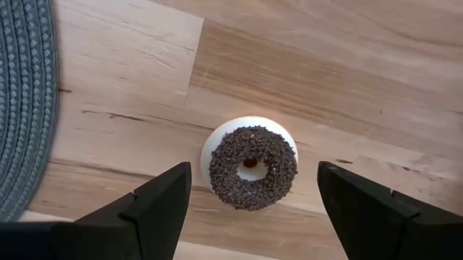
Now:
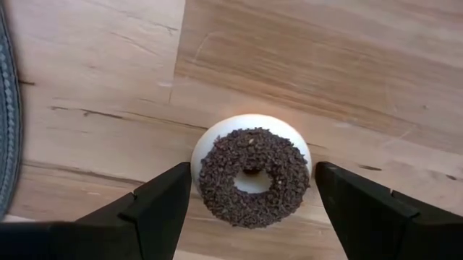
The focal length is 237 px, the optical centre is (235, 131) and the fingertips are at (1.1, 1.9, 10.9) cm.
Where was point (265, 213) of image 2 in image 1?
[262, 195]
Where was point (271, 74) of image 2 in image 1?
[266, 85]
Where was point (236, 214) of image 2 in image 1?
[239, 196]
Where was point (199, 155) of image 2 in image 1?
[209, 149]
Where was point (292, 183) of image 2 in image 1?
[284, 169]
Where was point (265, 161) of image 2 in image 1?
[263, 151]
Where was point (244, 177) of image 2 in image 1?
[244, 168]
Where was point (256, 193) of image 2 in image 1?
[254, 181]
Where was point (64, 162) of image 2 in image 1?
[87, 160]
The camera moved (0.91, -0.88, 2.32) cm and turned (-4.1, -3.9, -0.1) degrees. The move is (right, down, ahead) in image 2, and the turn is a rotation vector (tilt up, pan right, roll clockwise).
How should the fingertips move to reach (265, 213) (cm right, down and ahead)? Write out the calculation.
Match in image 1: (262, 195)
Lens distortion: small
Without the rotation = (262, 195) rotated by (4.1, 3.9, 0.1) degrees = (278, 178)
Parallax in y = 178 - 213 = -35 px
Pixels from centre = 178 - 131 = 47 px
Depth = (focal length · move down - pixels from centre · move ahead) / parallax = (237 · (-0.88) - 47 · 2.32) / (-35) = (-208.56 - 109.04) / (-35) = -317.6 / (-35) = 9.1 cm
Right of the camera = (x - centre x) · depth / focal length = (265 - 235) · 9.1 / 237 = 1.2 cm
Down from the camera = (y - centre y) · depth / focal length = (213 - 131) · 9.1 / 237 = 3.1 cm
From the fingertips = (right, down, depth) - fingertips = (1.2, 3.1, 9.1) - (1.1, 1.9, 10.9) = (0.1, 1.2, -1.8) cm
Between the fingers? yes
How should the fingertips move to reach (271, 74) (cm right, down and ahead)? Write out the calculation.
Match in image 1: (266, 85)
Lens distortion: small
Without the rotation = (266, 85) rotated by (4.1, 3.9, 0.1) degrees = (283, 67)
Parallax in x = 283 - 271 = 12 px
Pixels from centre = 283 - 235 = 48 px
Depth = (focal length · move right - pixels from centre · move ahead) / parallax = (237 · 0.91 - 48 · 2.32) / 12 = (215.67 - 111.36) / 12 = 104.31 / 12 = 8.7 cm
Right of the camera = (x - centre x) · depth / focal length = (271 - 235) · 8.7 / 237 = 1.3 cm
Down from the camera = (y - centre y) · depth / focal length = (74 - 131) · 8.7 / 237 = -2.1 cm
From the fingertips = (right, down, depth) - fingertips = (1.3, -2.1, 8.7) - (1.1, 1.9, 10.9) = (0.2, -4.0, -2.2) cm
Between the fingers? no
